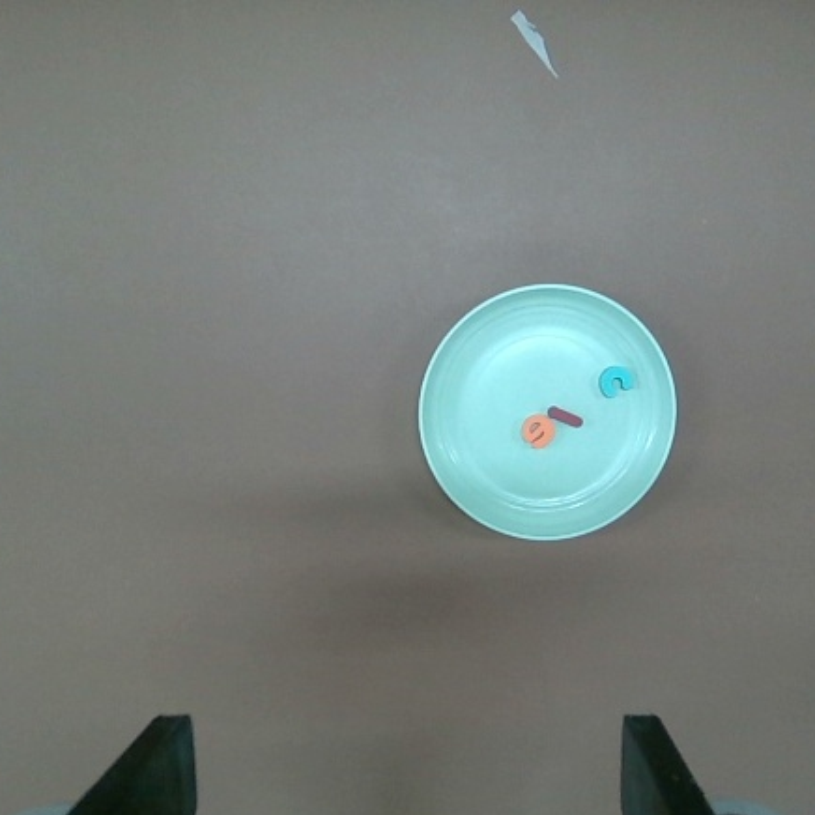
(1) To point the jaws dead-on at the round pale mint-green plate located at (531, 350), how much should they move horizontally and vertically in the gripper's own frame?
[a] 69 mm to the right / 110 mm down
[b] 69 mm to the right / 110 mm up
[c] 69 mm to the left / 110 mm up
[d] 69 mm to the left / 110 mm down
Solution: b
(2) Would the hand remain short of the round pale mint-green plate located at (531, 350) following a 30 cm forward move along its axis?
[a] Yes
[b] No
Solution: a
